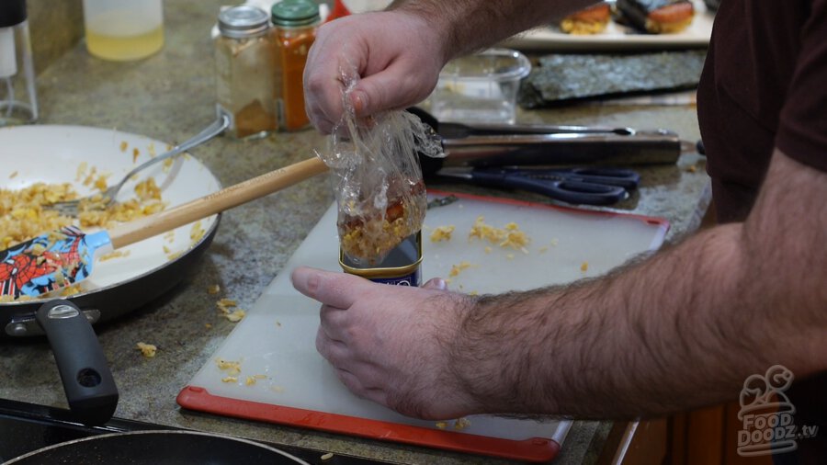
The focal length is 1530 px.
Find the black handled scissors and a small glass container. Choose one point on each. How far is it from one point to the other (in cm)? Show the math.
Black handled scissors: pixel (557, 182), depth ≈ 127.7 cm
Small glass container: pixel (245, 72), depth ≈ 132.7 cm
Offset across the image ≈ 28.3 cm
Depth offset = 132.7 - 127.7 = 5.0 cm
Distance = sqrt(offset across the image^2 + depth offset^2) = sqrt(28.3^2 + 5.0^2) = 28.7 cm
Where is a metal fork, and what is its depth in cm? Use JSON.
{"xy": [114, 190], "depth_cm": 122.8}
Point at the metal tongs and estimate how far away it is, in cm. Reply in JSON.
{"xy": [548, 145], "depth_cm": 129.2}
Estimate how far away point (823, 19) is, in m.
0.84
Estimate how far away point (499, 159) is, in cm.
129.5
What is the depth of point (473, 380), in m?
0.96
